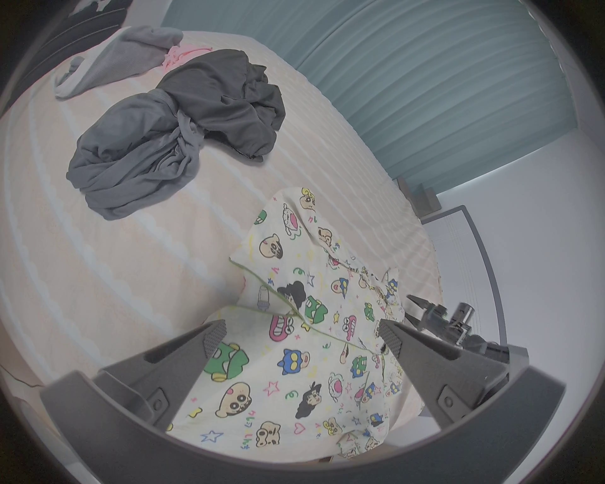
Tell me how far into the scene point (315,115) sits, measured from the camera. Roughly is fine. 0.57 m
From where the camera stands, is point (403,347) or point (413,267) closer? point (403,347)
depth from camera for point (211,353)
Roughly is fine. 0.08 m
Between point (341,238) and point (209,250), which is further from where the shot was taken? point (341,238)
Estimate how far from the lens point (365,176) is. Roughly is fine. 0.68 m
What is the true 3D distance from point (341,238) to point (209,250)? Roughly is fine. 0.29 m
